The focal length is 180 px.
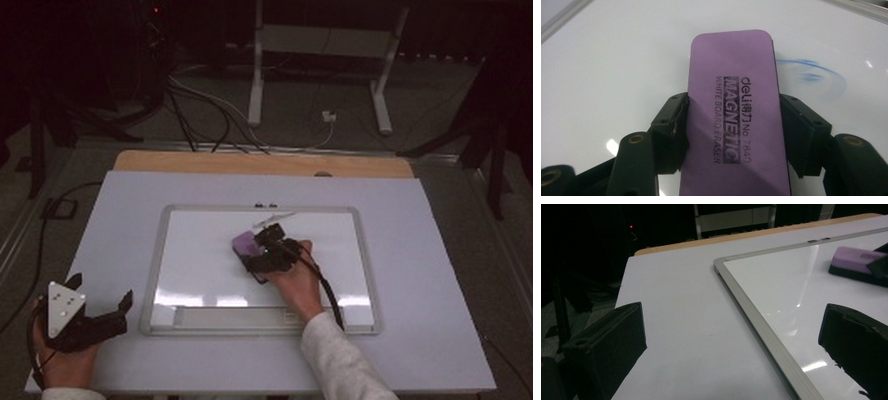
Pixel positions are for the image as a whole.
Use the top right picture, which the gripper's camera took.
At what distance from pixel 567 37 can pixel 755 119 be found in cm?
19.3

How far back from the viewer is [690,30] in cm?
15.2

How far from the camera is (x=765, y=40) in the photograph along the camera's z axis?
9.2 centimetres

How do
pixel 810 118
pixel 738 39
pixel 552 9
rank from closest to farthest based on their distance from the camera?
pixel 810 118 → pixel 738 39 → pixel 552 9

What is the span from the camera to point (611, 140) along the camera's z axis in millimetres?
126

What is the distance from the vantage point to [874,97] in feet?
0.376

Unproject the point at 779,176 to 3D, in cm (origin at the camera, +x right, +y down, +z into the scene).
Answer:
(2.8, 3.3, 7.4)

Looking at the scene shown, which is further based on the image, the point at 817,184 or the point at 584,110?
the point at 584,110

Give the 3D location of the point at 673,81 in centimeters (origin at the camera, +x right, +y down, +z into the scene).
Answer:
(-3.1, -1.3, 13.6)

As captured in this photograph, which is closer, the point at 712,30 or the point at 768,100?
the point at 768,100

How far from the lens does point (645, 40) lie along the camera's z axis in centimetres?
15.4

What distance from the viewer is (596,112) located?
13.5 cm

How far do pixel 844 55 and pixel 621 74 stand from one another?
0.171m

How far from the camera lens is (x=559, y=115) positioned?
0.455 ft

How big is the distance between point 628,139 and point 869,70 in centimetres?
15.4

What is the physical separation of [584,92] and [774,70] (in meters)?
0.147

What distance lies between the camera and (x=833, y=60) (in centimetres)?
12.6
